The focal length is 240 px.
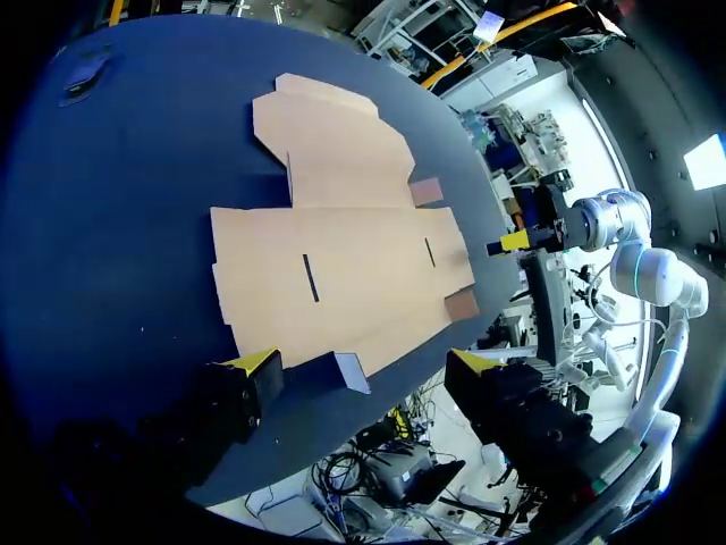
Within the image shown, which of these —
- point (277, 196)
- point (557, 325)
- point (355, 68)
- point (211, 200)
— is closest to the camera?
point (211, 200)

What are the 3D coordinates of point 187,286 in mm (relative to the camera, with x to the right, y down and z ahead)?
(-131, 15, 142)

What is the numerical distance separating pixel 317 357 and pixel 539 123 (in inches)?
211.94

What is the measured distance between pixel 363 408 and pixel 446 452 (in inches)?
70.47

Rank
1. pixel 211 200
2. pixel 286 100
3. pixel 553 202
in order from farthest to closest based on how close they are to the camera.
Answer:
pixel 553 202 → pixel 286 100 → pixel 211 200

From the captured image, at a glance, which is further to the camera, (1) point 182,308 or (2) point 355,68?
(2) point 355,68

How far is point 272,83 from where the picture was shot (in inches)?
9.19

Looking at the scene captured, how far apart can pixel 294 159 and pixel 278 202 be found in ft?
0.187

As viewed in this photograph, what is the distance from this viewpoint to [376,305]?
24.9cm

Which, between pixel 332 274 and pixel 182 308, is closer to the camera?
pixel 182 308

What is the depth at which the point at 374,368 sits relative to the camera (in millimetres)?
227

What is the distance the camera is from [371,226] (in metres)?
0.274

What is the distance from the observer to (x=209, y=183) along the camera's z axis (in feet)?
0.549

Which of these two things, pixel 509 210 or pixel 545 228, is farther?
pixel 509 210

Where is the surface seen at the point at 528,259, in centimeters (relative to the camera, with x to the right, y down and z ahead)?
(90.1, -3.9, 110.4)

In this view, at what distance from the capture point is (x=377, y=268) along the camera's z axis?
10.38 inches

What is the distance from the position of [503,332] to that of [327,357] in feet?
6.855

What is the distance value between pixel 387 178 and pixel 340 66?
0.906 feet

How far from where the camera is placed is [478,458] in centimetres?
157.1

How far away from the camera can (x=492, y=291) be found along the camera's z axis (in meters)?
0.459

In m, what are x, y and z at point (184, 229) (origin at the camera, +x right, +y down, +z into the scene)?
(-0.142, -0.029, 0.148)

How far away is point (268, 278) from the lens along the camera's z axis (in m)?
0.184

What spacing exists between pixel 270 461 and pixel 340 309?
0.522ft
